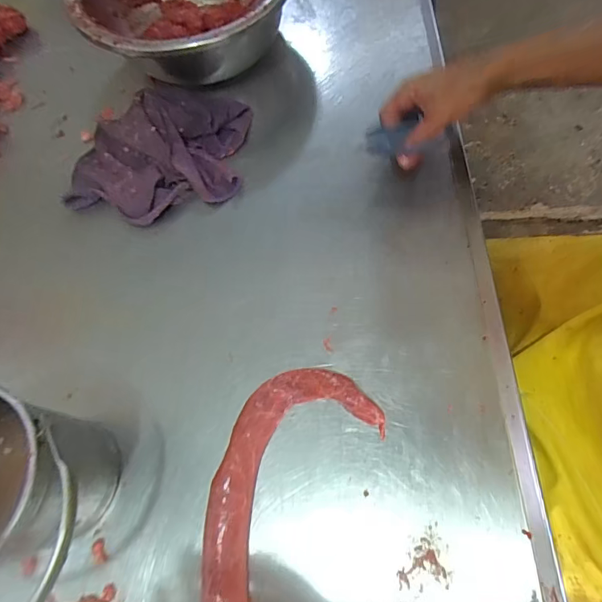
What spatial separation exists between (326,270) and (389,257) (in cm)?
7.3

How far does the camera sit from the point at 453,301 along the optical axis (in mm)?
450

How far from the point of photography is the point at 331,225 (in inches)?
19.87

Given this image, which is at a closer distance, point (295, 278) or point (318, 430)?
point (318, 430)

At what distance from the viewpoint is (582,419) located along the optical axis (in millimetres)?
385

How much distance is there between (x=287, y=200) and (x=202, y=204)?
0.108 m

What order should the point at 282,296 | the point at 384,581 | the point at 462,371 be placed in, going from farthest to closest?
the point at 282,296, the point at 462,371, the point at 384,581

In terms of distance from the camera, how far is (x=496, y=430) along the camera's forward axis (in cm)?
39.6

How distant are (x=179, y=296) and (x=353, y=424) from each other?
0.798 ft

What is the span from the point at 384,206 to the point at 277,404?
25.8cm

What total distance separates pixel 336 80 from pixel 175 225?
311 mm

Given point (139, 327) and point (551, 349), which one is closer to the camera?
point (551, 349)

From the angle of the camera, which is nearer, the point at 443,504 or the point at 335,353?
the point at 443,504

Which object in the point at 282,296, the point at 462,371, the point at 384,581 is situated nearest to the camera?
the point at 384,581

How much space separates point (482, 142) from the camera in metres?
1.479

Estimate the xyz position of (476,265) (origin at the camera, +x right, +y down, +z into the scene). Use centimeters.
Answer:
(19.8, -4.0, 45.8)

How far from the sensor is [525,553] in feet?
1.186

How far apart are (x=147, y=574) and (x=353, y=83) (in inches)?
24.51

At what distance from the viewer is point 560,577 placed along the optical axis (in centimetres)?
34.8

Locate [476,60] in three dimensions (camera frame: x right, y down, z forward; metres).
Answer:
(0.186, -0.255, 0.418)

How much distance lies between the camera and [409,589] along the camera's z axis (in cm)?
37.1

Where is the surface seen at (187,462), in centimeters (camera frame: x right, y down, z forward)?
(-10.6, 15.4, 44.7)

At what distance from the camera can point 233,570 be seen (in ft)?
1.258
